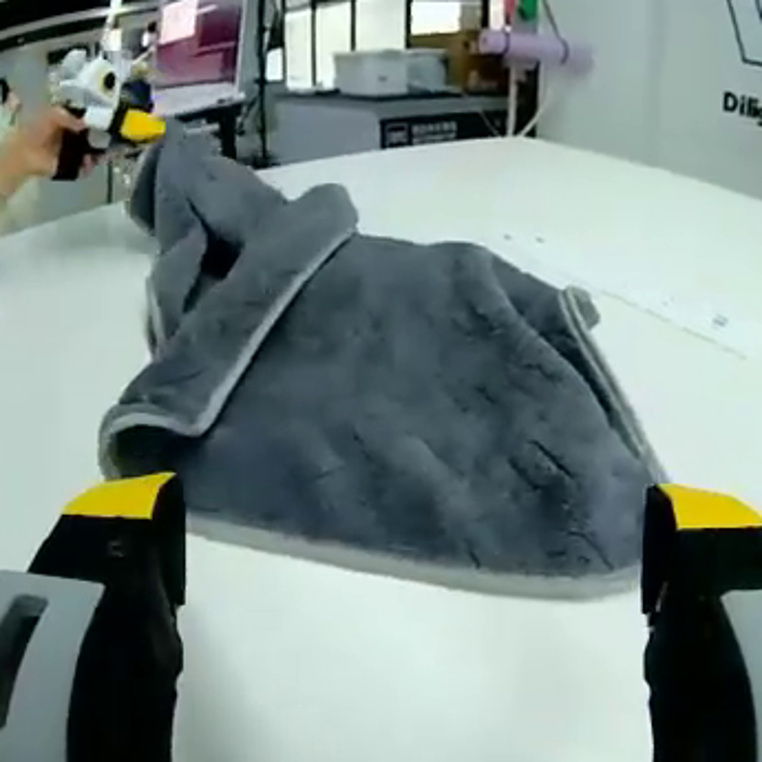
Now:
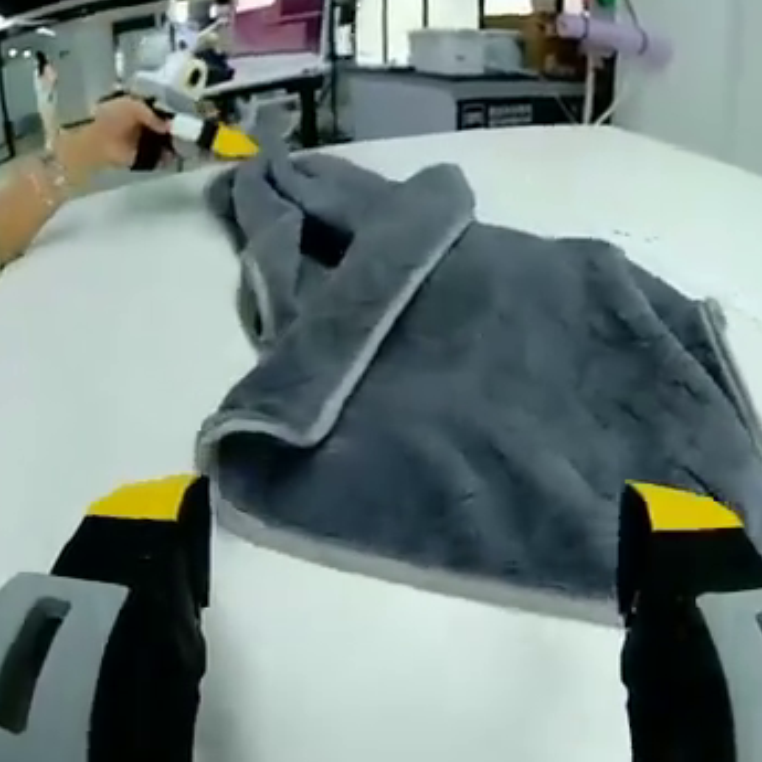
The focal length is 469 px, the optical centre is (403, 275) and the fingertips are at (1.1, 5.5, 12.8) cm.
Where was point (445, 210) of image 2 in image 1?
[327, 225]
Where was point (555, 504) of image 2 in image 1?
[403, 477]
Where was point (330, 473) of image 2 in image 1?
[214, 458]
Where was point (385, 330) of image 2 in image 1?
[266, 329]
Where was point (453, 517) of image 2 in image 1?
[310, 493]
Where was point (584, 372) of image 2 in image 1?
[446, 361]
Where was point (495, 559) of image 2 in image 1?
[345, 528]
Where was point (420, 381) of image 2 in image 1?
[297, 374]
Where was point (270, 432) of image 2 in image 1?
[162, 425]
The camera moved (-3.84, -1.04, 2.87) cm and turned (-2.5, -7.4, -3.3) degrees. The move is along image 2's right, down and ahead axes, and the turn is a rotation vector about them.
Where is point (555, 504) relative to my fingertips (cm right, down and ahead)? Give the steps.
Same point in image 1: (403, 477)
Lens distortion: too large to triangulate
Depth by eye: about 16.3 cm
Right of the camera: about 6.0 cm
Down from the camera: about 9.1 cm
From the fingertips = (right, down, depth) - fingertips = (6.0, 9.1, 16.3) - (1.1, 5.5, 12.8) = (4.9, 3.6, 3.5) cm
Would closing now pinch that exact spot? no
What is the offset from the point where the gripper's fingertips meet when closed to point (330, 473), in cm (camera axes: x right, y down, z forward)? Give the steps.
Same point in image 1: (214, 458)
Lens distortion: too large to triangulate
Depth by eye: about 18.3 cm
Right of the camera: about -3.1 cm
Down from the camera: about 8.3 cm
From the fingertips = (right, down, depth) - fingertips = (-3.1, 8.3, 18.3) - (1.1, 5.5, 12.8) = (-4.2, 2.8, 5.5) cm
Would closing now pinch that exact spot? no
